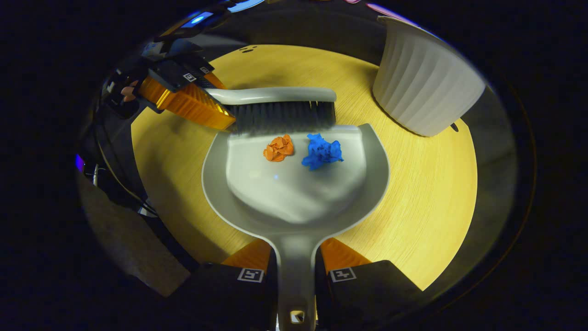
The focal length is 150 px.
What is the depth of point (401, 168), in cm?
20.2
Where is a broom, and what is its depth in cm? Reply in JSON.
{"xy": [275, 108], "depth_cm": 16.4}
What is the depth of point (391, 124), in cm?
23.3
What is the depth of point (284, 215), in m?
0.165
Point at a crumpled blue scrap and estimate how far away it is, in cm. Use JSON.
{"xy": [321, 151], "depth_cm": 17.9}
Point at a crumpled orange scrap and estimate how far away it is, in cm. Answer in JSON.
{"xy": [278, 148], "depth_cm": 18.6}
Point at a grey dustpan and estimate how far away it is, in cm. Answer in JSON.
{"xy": [294, 193], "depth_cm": 17.7}
